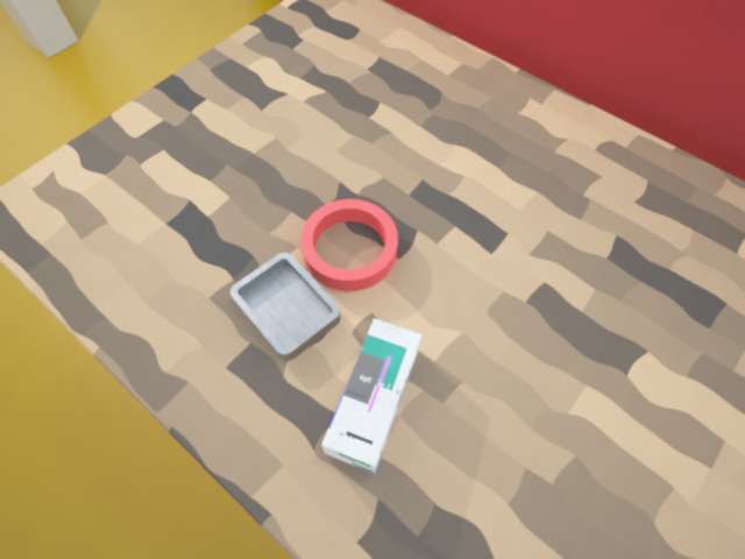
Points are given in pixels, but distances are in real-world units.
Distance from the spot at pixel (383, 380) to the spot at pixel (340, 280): 0.12m
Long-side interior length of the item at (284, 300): 0.08m
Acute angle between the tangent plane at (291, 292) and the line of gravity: 90°
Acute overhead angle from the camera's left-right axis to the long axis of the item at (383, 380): 69°
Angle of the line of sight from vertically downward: 29°
